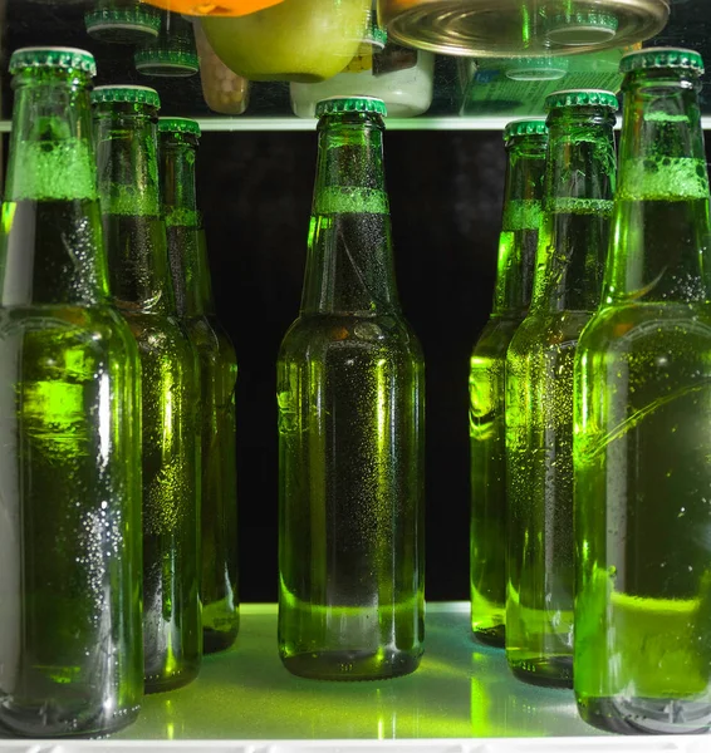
[request] How far does the green bottle cap near <53, 59> sit from the bottle shoulder near <349, 335>? Reply in plain English.
[reply] About 17.0 centimeters, straight-line.
[request] How far does the bottle shoulder near <349, 335> lie from the point of view of this shot? Reply in plain English.
[reply] The bottle shoulder near <349, 335> sits about 72.3 centimeters away.
[request] what is distance of the green bottle cap near <53, 59> to the camera
Reply in plain English.
[reply] Somewhere near 63.3 centimeters.
